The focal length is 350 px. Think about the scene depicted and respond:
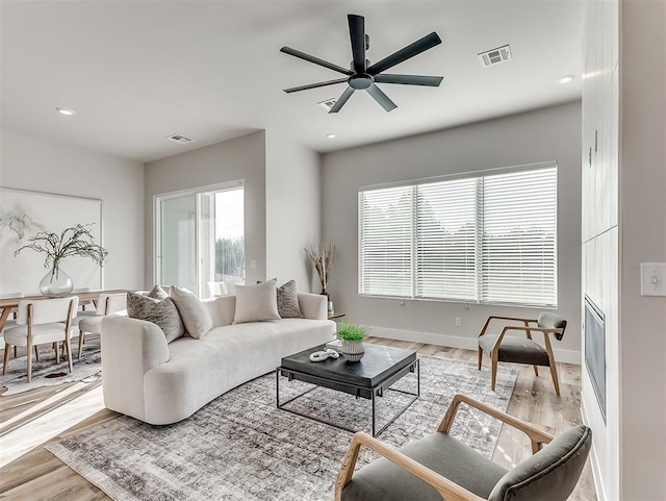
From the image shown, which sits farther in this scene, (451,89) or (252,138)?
(252,138)

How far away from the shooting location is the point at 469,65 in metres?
3.16

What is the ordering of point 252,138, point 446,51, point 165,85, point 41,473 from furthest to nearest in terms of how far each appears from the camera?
point 252,138, point 165,85, point 446,51, point 41,473

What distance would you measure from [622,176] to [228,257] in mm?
4870

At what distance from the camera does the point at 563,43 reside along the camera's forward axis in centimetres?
283

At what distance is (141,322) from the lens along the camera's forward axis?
104 inches

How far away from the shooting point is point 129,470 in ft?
6.51

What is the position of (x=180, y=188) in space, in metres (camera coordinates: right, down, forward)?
(-2.51, -1.03, 5.81)

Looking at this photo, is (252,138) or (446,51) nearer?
(446,51)

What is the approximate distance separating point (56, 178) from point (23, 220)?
2.46 feet

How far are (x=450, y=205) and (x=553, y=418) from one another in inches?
111

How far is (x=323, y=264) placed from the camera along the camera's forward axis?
5512 mm

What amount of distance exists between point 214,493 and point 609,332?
204cm

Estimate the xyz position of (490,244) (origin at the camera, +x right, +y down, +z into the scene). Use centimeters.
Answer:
(200, -8, 448)

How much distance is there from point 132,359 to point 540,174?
456 cm

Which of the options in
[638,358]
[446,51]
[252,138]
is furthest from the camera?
[252,138]

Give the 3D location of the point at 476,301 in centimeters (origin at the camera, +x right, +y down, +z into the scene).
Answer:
(185, 66, 455)

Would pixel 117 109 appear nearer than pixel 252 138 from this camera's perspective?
Yes

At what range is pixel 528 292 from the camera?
4.24 metres

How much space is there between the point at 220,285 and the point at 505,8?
476 cm

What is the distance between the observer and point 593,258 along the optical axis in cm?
211

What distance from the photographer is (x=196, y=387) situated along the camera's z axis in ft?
8.70

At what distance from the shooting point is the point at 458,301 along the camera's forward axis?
4.67 meters
